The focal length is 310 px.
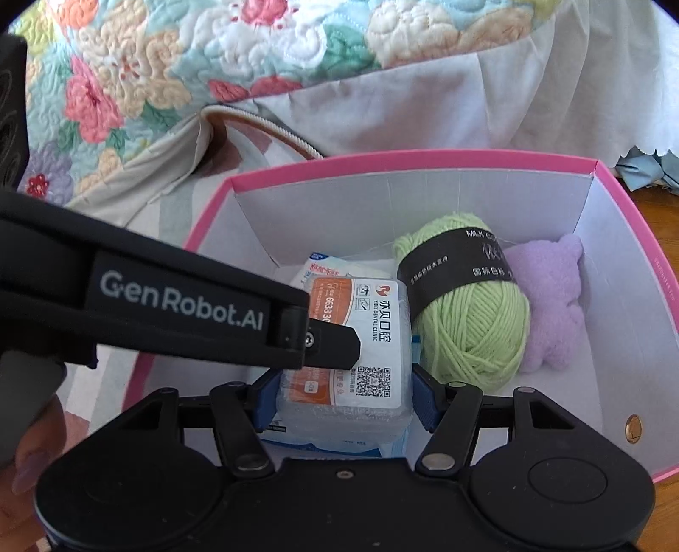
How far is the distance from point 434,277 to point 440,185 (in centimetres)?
7.3

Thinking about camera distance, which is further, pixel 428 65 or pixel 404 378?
pixel 428 65

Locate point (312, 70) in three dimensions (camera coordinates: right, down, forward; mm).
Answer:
(-24, -180, 202)

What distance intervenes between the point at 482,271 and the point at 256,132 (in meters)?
0.27

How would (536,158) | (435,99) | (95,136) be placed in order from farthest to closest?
(95,136)
(435,99)
(536,158)

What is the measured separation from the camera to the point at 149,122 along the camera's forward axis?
292 mm

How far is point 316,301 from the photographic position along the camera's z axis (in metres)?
0.15

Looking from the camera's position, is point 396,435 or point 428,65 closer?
point 396,435

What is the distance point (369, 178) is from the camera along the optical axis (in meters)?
0.21

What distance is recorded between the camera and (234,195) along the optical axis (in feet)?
0.74

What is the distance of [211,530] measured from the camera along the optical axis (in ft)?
0.12

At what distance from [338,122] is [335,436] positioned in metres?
0.24

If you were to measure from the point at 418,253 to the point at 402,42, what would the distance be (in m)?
0.15

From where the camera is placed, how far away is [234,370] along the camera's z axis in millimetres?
219

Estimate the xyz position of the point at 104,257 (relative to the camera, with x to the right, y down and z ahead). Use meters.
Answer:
(-0.036, -0.006, 0.037)

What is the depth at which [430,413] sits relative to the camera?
98 mm

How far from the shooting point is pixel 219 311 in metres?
0.06
